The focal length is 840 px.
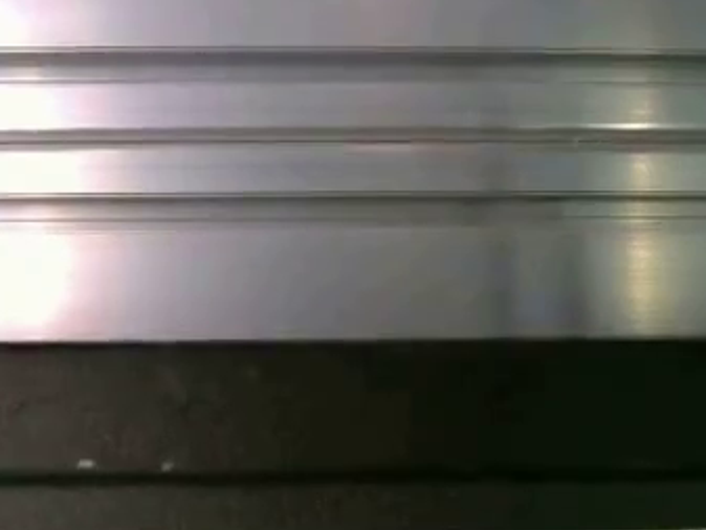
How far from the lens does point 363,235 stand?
23.3 cm

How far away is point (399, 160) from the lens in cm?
23.7

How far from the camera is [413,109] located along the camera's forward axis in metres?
0.24

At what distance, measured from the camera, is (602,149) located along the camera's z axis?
0.23 metres

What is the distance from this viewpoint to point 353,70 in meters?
0.23

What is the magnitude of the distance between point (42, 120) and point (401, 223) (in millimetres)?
104

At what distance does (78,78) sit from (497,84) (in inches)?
4.58

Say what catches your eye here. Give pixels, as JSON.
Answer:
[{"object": "case wall", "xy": [378, 417]}]

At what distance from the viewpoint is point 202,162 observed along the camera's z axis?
23.7 cm

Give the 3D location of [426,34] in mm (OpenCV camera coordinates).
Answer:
(20, -64, 232)

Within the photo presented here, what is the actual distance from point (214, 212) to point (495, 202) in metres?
0.08

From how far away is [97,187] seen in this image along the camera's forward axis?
0.772 feet

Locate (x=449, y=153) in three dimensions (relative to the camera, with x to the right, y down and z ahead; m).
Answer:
(0.027, -0.031, 0.236)

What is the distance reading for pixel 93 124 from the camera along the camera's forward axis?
23.5cm

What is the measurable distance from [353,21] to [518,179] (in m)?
0.06
